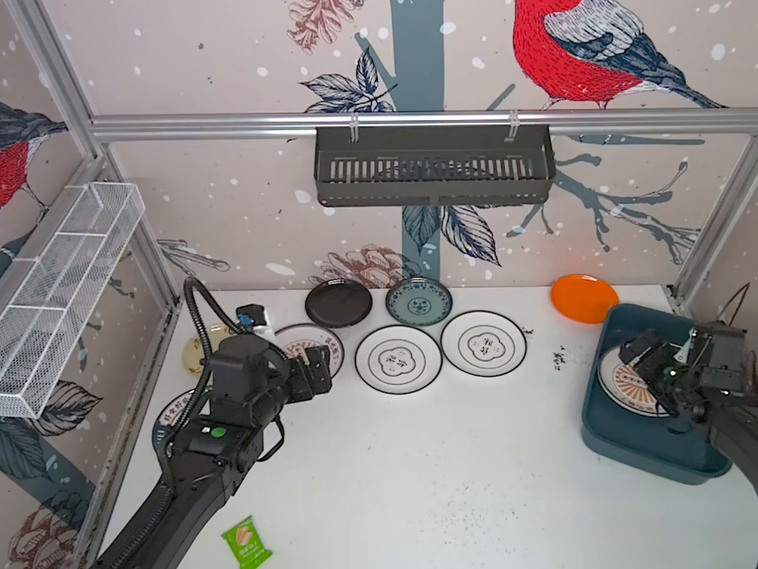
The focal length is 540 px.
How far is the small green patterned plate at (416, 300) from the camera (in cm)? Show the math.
Edge pixels: (387, 311), (445, 288)
Real size ~ 14.4 cm
Size in the image = sqrt((445 - 387)**2 + (311 - 288)**2) = 62 px
Distance = focal length * real size / size in the image = 540 * 14.4 / 62 = 125.4 cm
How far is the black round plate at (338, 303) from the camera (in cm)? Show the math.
Edge pixels: (305, 303), (372, 303)
Real size ~ 14.9 cm
Size in the image = 372 - 305 = 67 px
Distance = focal length * real size / size in the image = 540 * 14.9 / 67 = 120.1 cm
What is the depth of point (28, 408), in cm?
65.1
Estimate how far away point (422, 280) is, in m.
1.227
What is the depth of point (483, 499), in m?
0.921
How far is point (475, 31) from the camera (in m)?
0.868
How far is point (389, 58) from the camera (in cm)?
89.2
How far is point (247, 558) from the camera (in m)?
0.844
